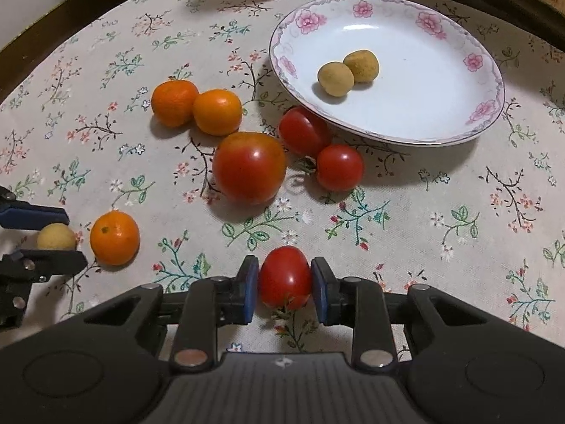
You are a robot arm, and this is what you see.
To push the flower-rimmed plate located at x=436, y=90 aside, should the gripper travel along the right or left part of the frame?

right

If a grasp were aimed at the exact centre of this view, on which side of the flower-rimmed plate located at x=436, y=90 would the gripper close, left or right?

left

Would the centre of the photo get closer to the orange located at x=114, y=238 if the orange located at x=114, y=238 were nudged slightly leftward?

no

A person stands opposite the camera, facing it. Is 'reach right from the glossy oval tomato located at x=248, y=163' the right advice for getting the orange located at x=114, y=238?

yes

